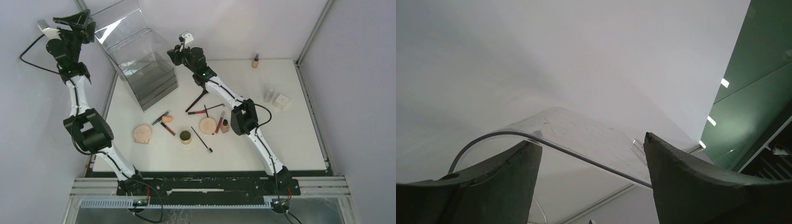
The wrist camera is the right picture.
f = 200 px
> Which one's further back, the spot at (691,105) or the spot at (779,152)? Answer in a sentence.
As for the spot at (691,105) and the spot at (779,152), the farther away is the spot at (779,152).
> Which one's further back, the spot at (411,75) or the spot at (516,162)? Answer in a sentence.
As for the spot at (411,75) and the spot at (516,162), the farther away is the spot at (411,75).
> Which one's further back, the spot at (722,141) or the spot at (410,26)? Answer in a sentence.
As for the spot at (722,141) and the spot at (410,26), the farther away is the spot at (722,141).
> Estimate, in the real 3D scene, the distance from the spot at (411,75) to the spot at (722,141). Answer in mm. Answer in a sentence.
The real-world distance between the spot at (411,75) and the spot at (722,141) is approximately 1749 millimetres.
> Quick sanity check: the spot at (581,51) more than 600 millimetres out from the camera?
No.
> how far the spot at (516,162) from the spot at (581,51)
Answer in mm. Answer in a sentence.
The real-world distance between the spot at (516,162) and the spot at (581,51) is approximately 316 millimetres.
